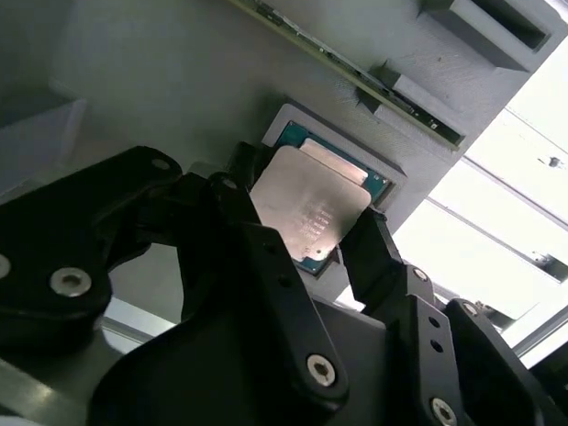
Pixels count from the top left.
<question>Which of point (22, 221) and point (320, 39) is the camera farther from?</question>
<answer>point (320, 39)</answer>
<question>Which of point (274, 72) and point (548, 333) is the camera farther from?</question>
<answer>point (548, 333)</answer>
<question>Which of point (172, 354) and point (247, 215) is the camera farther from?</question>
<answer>point (247, 215)</answer>
